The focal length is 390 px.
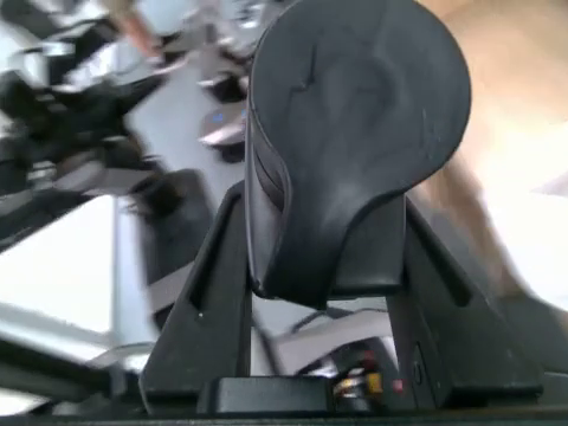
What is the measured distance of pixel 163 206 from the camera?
2.180ft

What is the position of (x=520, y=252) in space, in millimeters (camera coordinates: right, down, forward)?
(251, 42, 414)

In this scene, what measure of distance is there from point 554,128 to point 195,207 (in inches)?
22.39

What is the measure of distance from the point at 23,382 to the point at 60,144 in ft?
1.05

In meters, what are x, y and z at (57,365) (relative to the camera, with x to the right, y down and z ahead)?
(-0.202, 0.135, 0.336)

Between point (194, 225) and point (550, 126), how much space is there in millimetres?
564

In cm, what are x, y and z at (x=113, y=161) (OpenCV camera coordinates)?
(-24.5, -7.4, 54.4)

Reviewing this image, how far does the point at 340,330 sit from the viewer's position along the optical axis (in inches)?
42.03

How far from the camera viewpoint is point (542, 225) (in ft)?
1.35

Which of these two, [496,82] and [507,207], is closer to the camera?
[507,207]

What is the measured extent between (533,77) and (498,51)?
0.288 ft

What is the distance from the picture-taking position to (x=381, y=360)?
3.215 ft

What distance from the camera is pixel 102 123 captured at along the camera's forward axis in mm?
524

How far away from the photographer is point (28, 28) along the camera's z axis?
7.440 ft

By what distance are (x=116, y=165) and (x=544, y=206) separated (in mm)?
544

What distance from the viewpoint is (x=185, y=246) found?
2.079ft

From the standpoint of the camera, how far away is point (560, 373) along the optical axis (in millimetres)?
915

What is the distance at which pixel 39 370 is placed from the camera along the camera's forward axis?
1.058 feet

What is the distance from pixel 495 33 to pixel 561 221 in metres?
0.42
